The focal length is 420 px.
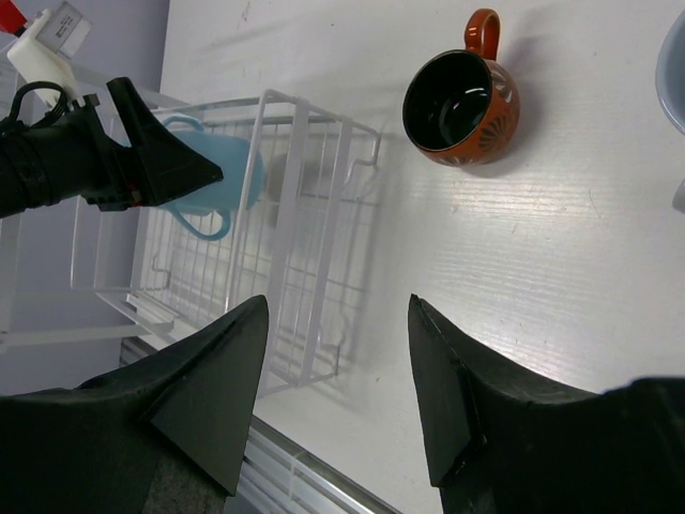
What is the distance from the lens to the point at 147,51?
0.77m

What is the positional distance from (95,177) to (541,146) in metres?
0.35

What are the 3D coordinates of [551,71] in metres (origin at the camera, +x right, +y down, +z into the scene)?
(0.150, -0.137, 0.310)

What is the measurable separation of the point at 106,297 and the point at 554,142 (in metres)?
0.61

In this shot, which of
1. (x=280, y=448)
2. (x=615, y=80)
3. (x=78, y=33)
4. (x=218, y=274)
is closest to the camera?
(x=615, y=80)

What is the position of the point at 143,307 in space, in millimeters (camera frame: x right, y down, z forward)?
(-309, 80, 624)

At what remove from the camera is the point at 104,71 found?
0.72m

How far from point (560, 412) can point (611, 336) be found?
0.28 meters

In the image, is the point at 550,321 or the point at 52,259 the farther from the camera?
the point at 52,259

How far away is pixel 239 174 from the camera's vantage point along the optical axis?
16.88 inches

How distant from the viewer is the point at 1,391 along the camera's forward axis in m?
0.67

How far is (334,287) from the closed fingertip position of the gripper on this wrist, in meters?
0.30

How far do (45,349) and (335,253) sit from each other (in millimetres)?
589

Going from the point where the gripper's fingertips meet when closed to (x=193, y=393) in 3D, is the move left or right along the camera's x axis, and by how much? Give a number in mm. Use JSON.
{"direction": "left", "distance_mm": 25}

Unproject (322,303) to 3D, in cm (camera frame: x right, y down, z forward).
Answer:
(-2.8, 4.8, 41.6)

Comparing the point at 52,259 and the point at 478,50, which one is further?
the point at 52,259

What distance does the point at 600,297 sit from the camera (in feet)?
0.93

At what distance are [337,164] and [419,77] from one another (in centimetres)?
11.0

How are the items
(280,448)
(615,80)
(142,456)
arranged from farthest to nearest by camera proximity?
(280,448) > (615,80) > (142,456)

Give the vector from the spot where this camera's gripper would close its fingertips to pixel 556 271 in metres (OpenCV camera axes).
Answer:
(0.154, -0.006, 0.154)

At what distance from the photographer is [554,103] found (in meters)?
0.31

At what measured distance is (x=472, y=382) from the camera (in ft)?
0.24

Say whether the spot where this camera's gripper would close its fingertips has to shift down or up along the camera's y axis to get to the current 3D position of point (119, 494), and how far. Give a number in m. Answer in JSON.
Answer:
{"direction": "down", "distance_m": 0.017}

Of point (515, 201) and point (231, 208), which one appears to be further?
point (231, 208)

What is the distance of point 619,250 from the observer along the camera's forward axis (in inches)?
10.93

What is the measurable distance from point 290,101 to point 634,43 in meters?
0.24

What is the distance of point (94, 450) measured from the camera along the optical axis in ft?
0.18
